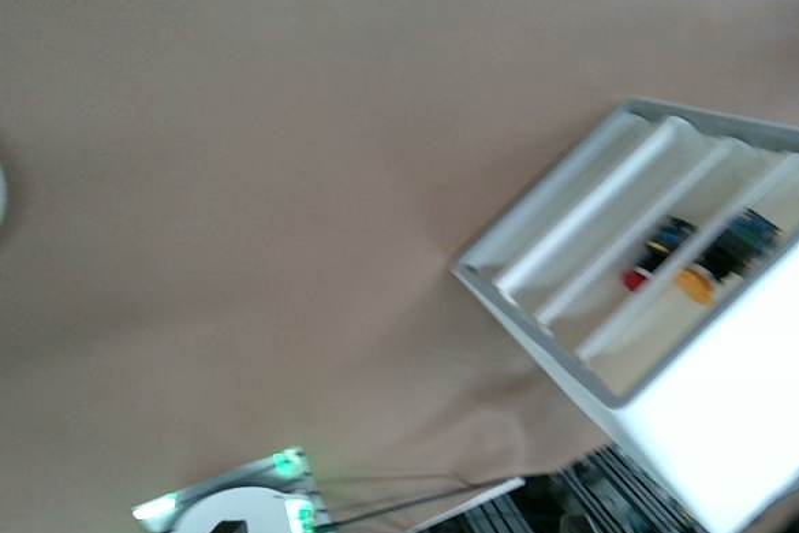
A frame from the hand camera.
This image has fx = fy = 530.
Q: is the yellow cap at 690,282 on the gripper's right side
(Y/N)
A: Y
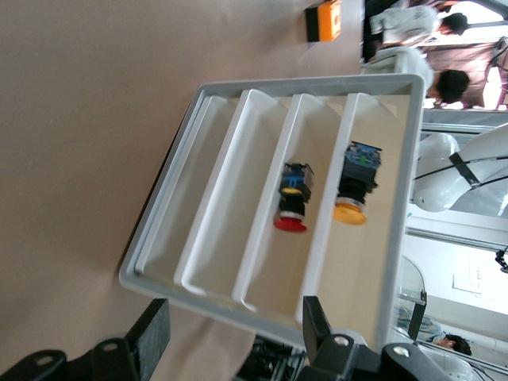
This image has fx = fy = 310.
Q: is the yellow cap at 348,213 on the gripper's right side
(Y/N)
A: Y
